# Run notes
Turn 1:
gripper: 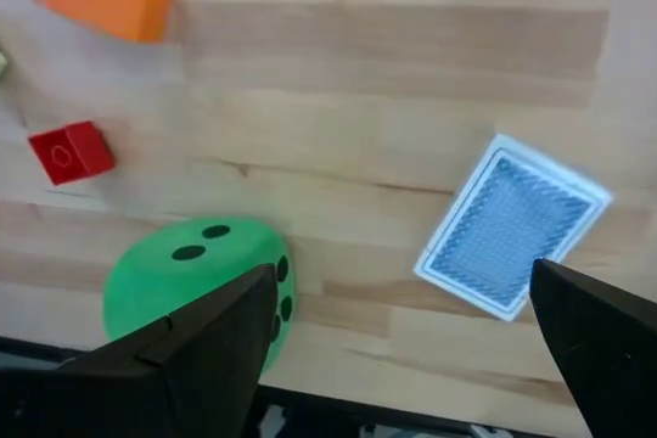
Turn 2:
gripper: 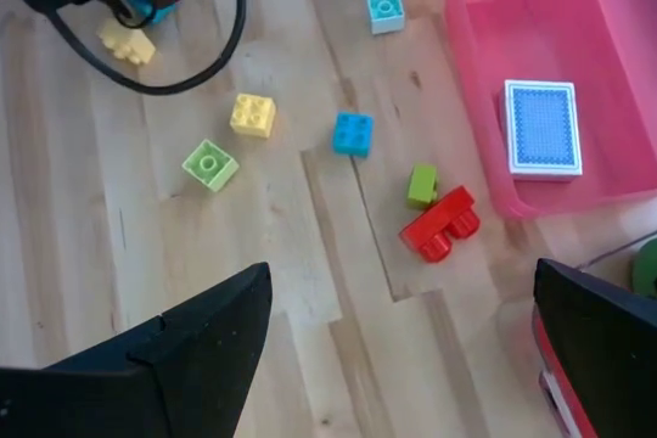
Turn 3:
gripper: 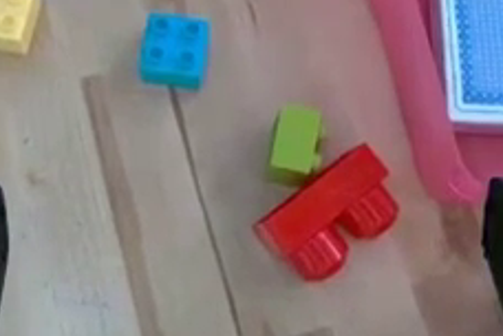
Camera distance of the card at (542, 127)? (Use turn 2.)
I'd estimate 35.5 cm.
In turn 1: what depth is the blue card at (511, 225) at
It's 21.1 cm away.
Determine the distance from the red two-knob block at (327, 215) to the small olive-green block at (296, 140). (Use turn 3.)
3.8 cm or so.
